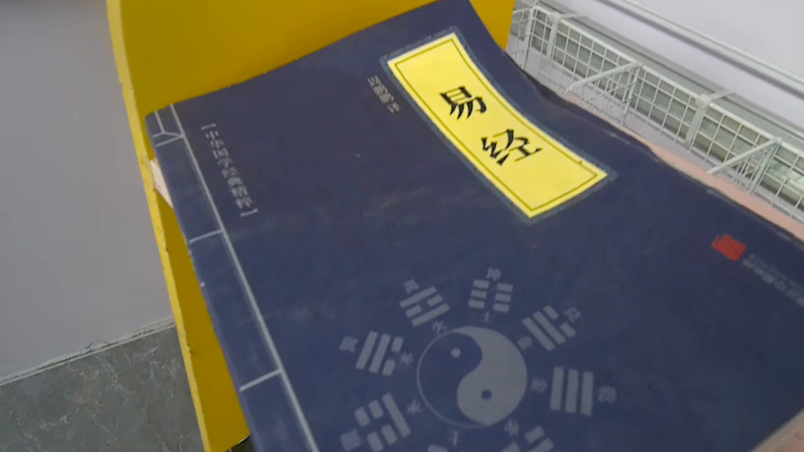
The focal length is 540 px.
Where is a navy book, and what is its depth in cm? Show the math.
Location: (524, 340)
Opposite edges: (251, 437), (779, 229)
Span in pixels = √((779 − 251)² + (437 − 229)²) = 567 px
True span ≈ 14.9 cm
Depth = focal length × true span / span in pixels = 540 × 14.9 / 567 = 14.2 cm
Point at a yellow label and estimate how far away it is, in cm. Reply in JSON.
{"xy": [535, 170], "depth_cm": 17.4}
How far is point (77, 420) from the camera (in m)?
0.543
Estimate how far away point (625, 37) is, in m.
0.435
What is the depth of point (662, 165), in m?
0.176
